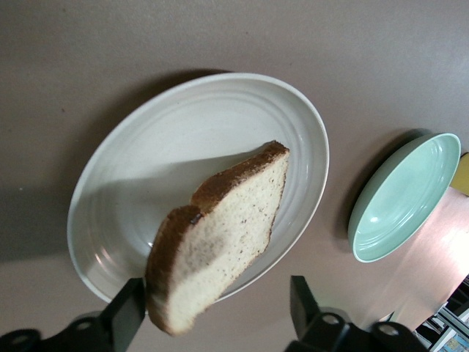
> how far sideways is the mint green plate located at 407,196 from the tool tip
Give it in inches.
right: 10.2 inches
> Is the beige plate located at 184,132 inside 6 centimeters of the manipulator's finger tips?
no
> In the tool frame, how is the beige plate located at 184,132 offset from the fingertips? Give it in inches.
left: 0.9 inches; up: 3.6 inches; forward: 1.0 inches
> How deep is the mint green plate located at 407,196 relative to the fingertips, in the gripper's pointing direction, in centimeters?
24.9 centimeters
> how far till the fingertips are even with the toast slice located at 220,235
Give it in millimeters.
7 millimeters
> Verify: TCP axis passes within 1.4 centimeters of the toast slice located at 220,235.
no
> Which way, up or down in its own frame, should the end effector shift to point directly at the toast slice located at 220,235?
up
